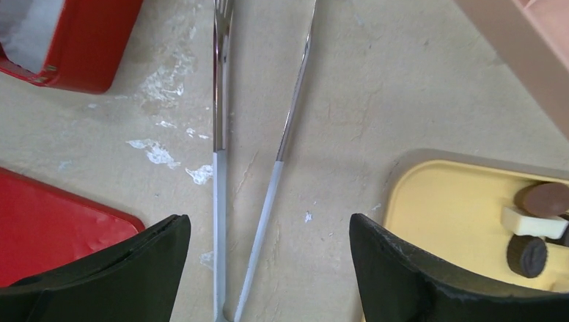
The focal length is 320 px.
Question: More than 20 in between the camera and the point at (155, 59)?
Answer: no

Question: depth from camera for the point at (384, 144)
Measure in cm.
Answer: The point at (384, 144) sits 24.0 cm from the camera.

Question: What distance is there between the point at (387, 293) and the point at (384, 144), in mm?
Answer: The 3D distance between the point at (387, 293) and the point at (384, 144) comes to 161 mm.

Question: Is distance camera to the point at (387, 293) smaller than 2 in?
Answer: no

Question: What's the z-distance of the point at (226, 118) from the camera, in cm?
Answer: From the viewpoint of this photo, the point at (226, 118) is 23.7 cm away.

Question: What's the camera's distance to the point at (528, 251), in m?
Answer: The point at (528, 251) is at a depth of 0.235 m.

